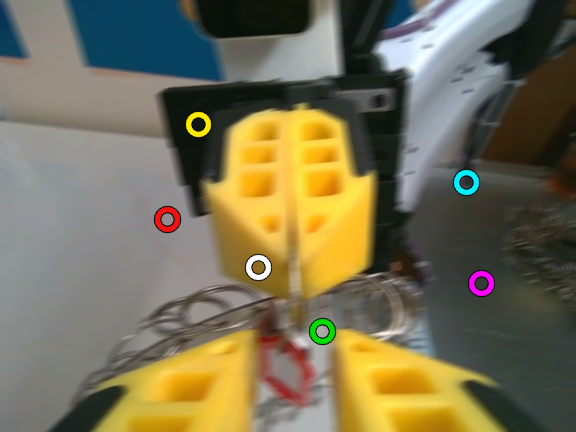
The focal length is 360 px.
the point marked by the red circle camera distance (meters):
0.590
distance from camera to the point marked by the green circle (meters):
0.471
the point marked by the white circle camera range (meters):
0.097
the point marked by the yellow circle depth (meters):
0.145
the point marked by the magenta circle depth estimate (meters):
0.553
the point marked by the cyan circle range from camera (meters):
0.736
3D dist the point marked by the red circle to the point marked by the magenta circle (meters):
0.517
